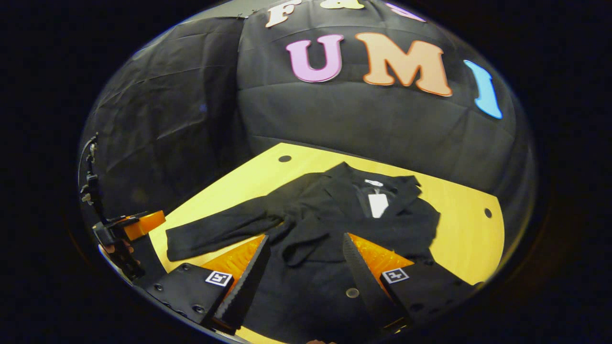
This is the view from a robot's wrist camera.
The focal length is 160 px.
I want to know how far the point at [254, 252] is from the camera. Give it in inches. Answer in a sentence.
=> Looking through the camera, the point at [254, 252] is about 4.3 in away.
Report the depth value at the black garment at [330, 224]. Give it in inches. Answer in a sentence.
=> The distance between the lens and the black garment at [330, 224] is 12.9 in.
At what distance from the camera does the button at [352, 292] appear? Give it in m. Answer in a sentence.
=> Seen from the camera, the button at [352, 292] lies at a depth of 0.200 m.
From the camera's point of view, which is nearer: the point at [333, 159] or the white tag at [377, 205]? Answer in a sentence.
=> From the camera's viewpoint, the closer of the point at [333, 159] and the white tag at [377, 205] is the white tag at [377, 205].
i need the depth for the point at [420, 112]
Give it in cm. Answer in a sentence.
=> From where the picture was taken, the point at [420, 112] is about 41.6 cm away.
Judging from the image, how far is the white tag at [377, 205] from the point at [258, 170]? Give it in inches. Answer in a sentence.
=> The real-world distance between the white tag at [377, 205] and the point at [258, 170] is approximately 16.9 in.
